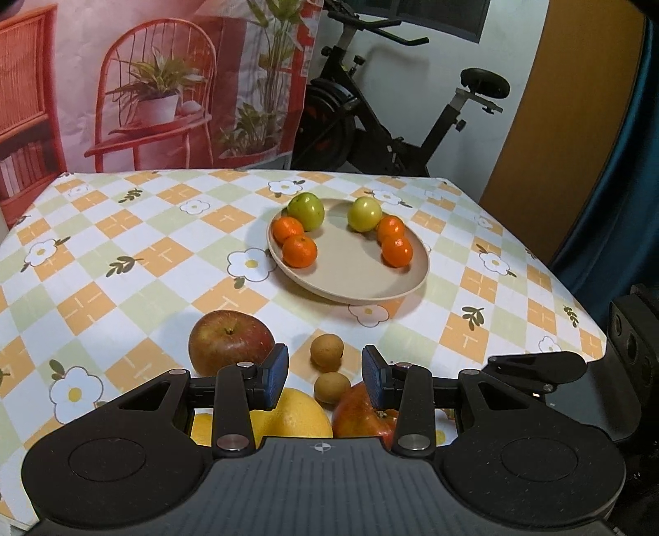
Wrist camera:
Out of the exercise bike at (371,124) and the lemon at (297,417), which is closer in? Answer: lemon
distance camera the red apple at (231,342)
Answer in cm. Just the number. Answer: 19.2
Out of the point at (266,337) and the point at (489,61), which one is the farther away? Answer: point at (489,61)
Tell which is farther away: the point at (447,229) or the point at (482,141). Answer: point at (482,141)
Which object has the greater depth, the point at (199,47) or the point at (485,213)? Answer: point at (199,47)
